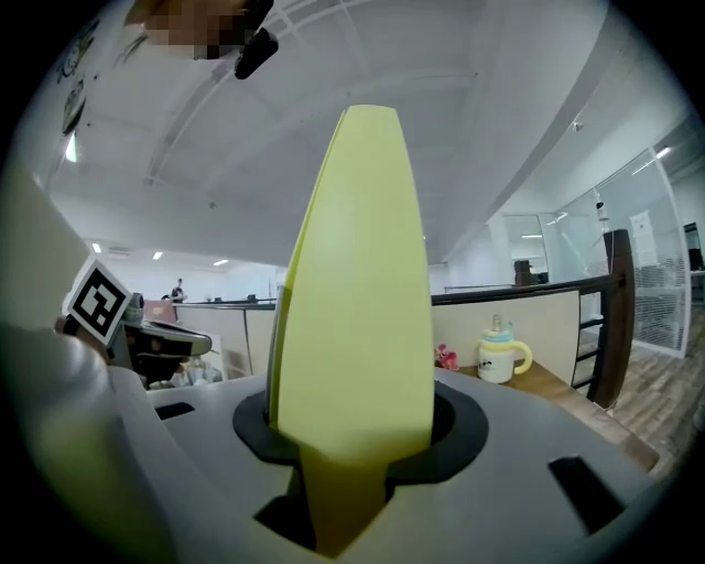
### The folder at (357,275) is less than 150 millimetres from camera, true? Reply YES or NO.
YES

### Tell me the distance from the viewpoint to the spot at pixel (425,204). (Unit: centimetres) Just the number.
394.2

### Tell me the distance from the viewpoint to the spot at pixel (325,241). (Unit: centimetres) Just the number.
7.2

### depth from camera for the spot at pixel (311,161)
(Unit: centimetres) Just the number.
261.1

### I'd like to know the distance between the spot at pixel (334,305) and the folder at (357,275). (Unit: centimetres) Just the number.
1.5

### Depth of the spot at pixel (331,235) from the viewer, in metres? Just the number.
0.073

